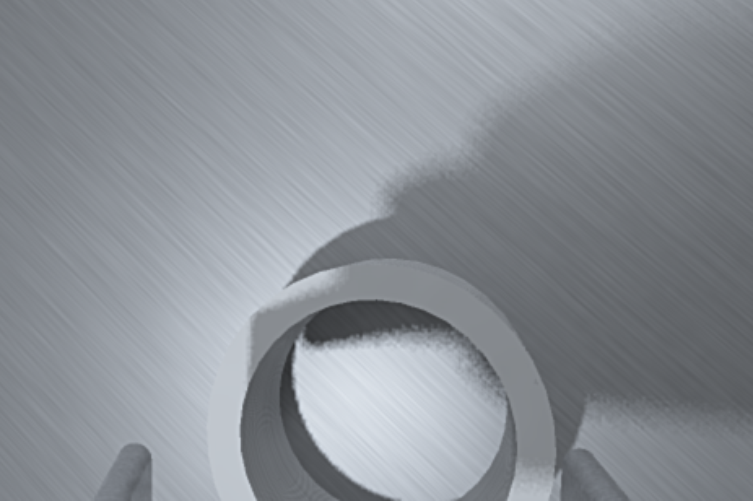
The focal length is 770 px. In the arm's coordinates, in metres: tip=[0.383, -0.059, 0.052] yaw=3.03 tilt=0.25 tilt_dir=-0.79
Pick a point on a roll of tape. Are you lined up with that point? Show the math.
Roll of tape: pixel (256, 381)
Where the gripper would land: (398, 391)
Error right in the picture ≈ -0.039 m
Error up in the picture ≈ 0.009 m
Picture right, in the arm's axes = (cos(yaw), sin(yaw)) = (cos(3.03), sin(3.03)) = (-0.994, 0.111)
Picture up, in the arm's axes = (-sin(yaw), cos(yaw)) = (-0.111, -0.994)
Move = error right × picture right + error up × picture up = -0.039 × (-0.994, 0.111) + 0.009 × (-0.111, -0.994) = (0.038, -0.013) m
Goal = tip + move = (0.383, -0.059) + (0.038, -0.013) = (0.421, -0.072) m
Length of the move = √(0.038² + (-0.013)²) = 0.040 m
Lined up (within 0.02 m)? 0.040 ≥ 0.02, so no
